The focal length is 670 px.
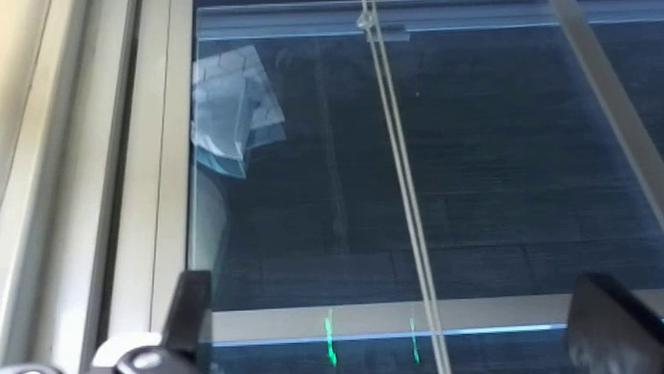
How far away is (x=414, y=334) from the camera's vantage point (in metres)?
0.307

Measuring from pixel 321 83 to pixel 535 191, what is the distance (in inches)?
5.53

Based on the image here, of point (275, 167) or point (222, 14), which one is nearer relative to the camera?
point (275, 167)

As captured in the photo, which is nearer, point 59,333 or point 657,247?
point 59,333

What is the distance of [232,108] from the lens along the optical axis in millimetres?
391

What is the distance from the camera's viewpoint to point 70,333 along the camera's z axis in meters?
0.261

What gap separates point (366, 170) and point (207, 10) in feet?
0.580

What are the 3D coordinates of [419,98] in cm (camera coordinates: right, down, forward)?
(5.2, -5.3, 41.6)

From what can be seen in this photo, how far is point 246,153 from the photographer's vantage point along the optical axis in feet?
1.213

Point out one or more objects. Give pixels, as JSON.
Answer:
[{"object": "window", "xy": [509, 151]}]

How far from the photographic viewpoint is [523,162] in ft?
1.264

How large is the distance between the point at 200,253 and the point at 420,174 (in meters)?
0.130

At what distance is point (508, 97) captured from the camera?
0.421 meters

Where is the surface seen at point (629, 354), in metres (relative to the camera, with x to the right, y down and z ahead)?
(0.059, 0.034, 0.138)

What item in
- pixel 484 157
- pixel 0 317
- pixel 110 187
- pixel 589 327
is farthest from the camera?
pixel 484 157

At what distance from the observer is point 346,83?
418mm

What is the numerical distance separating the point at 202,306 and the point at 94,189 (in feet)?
0.659

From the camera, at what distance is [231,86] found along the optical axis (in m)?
0.405
